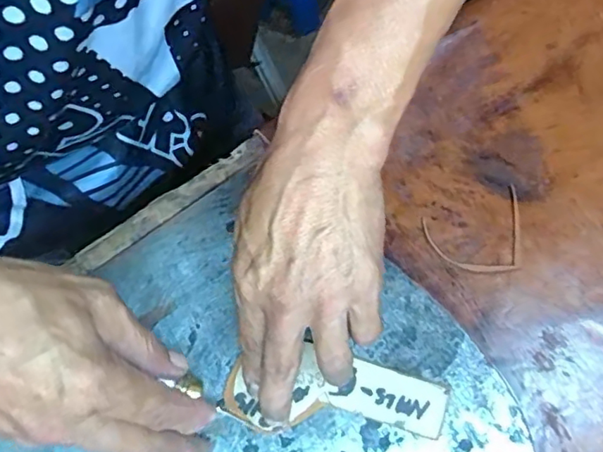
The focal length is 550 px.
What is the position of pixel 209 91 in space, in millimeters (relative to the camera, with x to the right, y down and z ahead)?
(-88, -130, 540)

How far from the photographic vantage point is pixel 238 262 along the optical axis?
0.281 m

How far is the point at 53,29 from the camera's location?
0.855ft

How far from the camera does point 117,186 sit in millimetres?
492

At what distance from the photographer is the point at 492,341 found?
1.093 feet

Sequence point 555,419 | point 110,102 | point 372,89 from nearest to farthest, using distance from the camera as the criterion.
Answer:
point 372,89 < point 555,419 < point 110,102

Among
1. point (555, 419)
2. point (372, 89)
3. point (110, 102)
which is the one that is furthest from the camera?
point (110, 102)

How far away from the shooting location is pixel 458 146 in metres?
0.377

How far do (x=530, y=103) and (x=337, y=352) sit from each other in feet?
0.773

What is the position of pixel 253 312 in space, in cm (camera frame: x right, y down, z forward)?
(-2.5, 4.5, 28.9)

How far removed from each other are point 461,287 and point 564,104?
0.157 m

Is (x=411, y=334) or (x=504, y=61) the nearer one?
(x=411, y=334)

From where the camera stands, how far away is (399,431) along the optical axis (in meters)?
0.320

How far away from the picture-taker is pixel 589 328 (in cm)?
33.2

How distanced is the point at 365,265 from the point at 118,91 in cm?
19.5

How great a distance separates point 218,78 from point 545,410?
1.342ft

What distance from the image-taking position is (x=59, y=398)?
0.790 ft

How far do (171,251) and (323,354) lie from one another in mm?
132

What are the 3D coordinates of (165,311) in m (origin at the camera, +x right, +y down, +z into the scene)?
(-0.083, 0.053, 0.347)

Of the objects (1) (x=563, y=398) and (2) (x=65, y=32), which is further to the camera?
(1) (x=563, y=398)

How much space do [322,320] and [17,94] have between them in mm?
192

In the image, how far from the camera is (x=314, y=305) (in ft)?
0.888

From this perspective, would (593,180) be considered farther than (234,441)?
Yes
